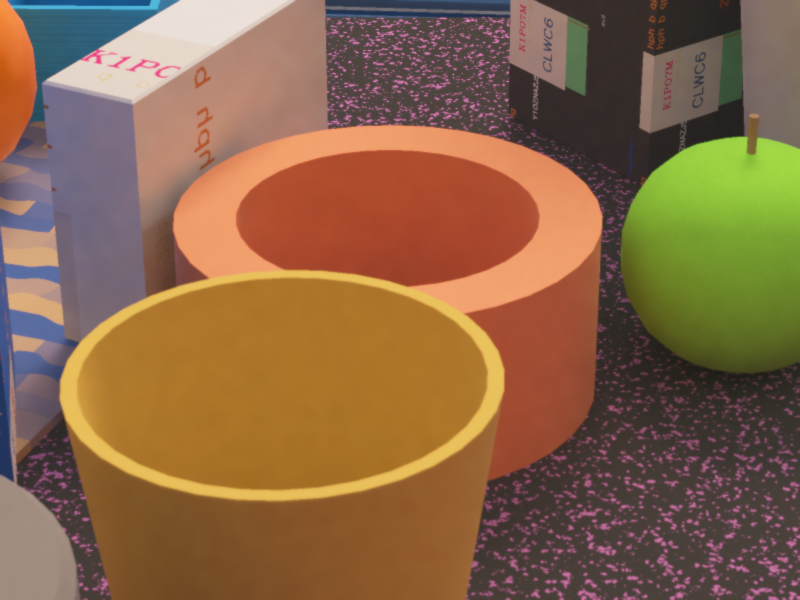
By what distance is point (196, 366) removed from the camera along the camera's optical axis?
0.435 meters

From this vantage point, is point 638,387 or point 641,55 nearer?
point 638,387

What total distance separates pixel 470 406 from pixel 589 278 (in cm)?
12.6

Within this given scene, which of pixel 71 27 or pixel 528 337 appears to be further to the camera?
pixel 71 27

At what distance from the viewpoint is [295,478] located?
45.0 cm

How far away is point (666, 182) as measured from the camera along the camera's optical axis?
0.556 meters

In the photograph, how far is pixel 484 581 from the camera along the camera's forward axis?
49.5 centimetres

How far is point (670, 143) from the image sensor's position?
0.667 meters

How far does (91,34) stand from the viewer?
2.273ft

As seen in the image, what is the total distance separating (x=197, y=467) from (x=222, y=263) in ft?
0.311

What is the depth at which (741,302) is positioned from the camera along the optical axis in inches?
21.29

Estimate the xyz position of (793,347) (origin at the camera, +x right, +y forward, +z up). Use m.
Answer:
(0.099, 0.551, -0.012)

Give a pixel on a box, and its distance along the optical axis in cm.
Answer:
[167,135], 55.5 cm

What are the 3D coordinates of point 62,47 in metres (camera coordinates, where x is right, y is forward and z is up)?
(-0.107, 0.695, 0.080)

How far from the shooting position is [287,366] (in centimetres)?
44.1

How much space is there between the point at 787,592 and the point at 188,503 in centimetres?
17.5

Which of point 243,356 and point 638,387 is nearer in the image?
point 243,356

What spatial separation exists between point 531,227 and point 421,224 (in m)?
0.041
